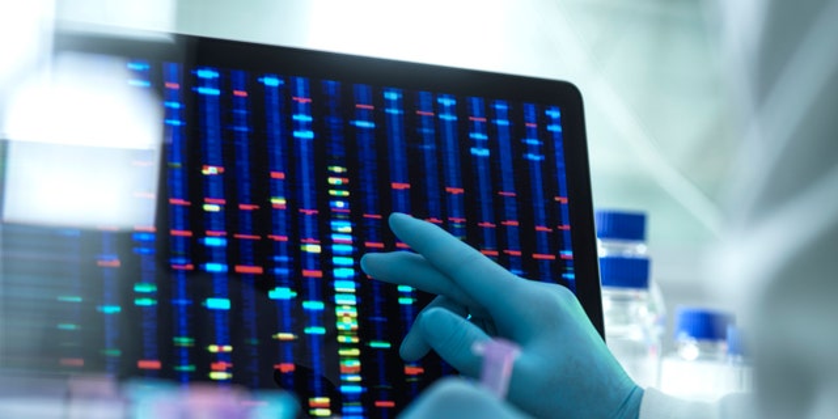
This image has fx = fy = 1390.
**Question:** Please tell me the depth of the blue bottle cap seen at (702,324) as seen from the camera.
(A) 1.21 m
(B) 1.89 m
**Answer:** (A) 1.21 m

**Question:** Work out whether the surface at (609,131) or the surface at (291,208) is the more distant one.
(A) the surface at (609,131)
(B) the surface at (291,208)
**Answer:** (A) the surface at (609,131)

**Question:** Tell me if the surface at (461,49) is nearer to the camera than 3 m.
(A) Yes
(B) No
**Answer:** (A) Yes

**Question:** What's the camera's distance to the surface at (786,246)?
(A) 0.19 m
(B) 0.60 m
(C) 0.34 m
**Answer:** (B) 0.60 m

